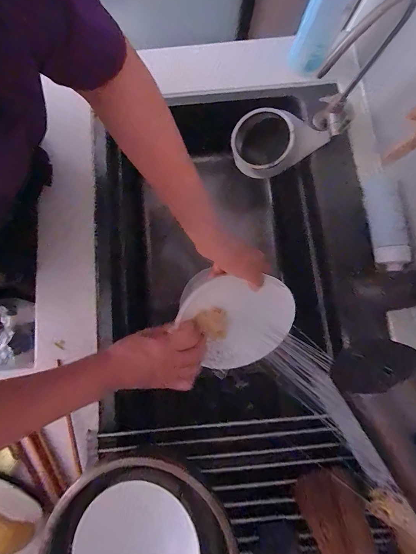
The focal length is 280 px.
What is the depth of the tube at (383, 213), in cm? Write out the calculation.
Endpoints: (380, 169), (400, 269)
Real span ≈ 16.1 cm
Apparent span = √((400 − 380)² + (269 − 169)²) = 102 px
Distance = focal length × real span ÷ apparent span = 280 × 16.1 ÷ 102 = 44.2 cm
